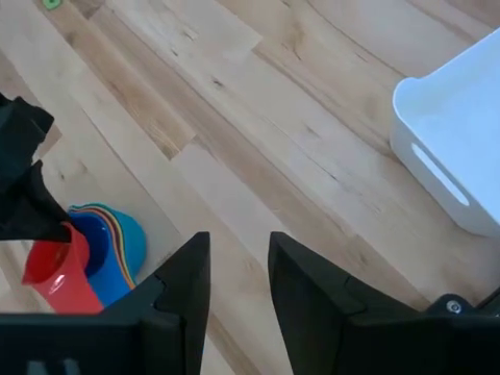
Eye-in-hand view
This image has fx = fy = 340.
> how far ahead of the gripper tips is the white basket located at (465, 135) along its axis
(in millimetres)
197 millimeters
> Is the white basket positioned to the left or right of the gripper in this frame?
right
